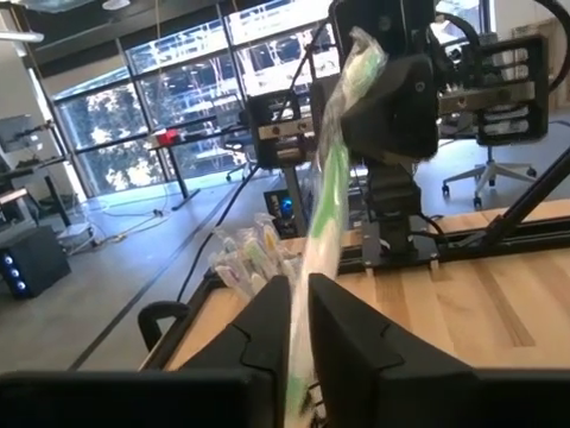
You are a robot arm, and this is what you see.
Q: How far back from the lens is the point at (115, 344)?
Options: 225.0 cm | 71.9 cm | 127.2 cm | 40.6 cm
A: 225.0 cm
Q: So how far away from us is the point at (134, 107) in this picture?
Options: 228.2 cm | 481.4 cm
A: 481.4 cm
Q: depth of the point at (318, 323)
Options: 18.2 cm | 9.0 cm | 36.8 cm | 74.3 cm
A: 9.0 cm
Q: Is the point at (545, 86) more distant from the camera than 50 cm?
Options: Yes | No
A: No
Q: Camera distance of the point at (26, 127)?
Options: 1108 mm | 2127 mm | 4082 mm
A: 4082 mm
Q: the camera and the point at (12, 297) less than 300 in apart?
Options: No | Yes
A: Yes
